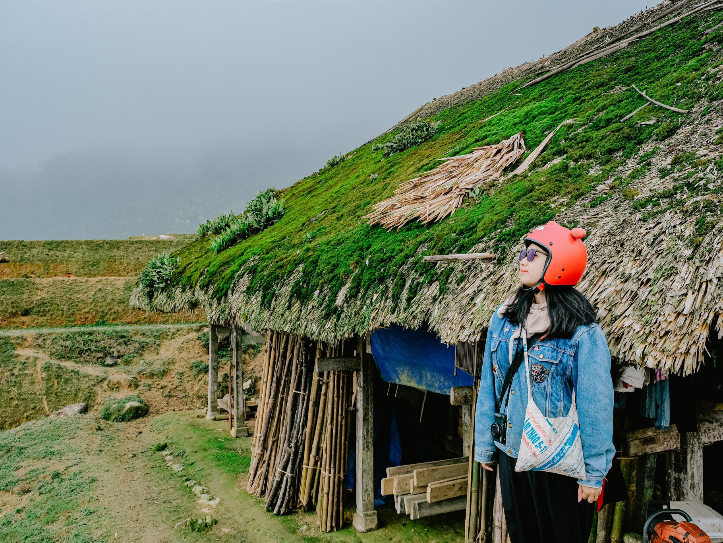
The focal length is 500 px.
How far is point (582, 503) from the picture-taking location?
2.04m

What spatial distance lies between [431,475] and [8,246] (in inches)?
899

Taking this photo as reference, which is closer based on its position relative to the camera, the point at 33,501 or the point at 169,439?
the point at 33,501

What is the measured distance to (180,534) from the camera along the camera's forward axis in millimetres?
5474

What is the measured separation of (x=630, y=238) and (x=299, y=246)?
4.10 metres

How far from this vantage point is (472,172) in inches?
190

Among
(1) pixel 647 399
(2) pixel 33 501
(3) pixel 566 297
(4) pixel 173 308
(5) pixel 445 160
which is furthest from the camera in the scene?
(4) pixel 173 308

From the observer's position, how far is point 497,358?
89.4 inches

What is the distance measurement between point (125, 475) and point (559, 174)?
7.26 meters

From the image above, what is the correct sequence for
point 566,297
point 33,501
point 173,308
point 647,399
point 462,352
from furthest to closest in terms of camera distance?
point 173,308 > point 33,501 > point 462,352 > point 647,399 > point 566,297

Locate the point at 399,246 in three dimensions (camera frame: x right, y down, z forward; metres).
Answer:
(0.32, -0.21, 4.19)

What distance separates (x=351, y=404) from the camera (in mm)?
5303

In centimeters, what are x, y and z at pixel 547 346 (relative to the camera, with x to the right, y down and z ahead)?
(76, 31, 205)

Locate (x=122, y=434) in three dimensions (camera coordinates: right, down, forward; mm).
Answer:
(-4795, 3262, 10171)

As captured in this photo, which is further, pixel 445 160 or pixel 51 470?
pixel 51 470

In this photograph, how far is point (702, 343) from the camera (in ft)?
6.46

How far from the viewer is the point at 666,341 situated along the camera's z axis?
2.05 metres

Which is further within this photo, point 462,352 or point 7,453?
point 7,453

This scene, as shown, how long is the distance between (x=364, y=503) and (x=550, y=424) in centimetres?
363

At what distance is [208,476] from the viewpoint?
7.14 meters

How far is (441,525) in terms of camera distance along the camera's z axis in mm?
5055

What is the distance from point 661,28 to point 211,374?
31.0ft

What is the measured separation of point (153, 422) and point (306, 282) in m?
7.79
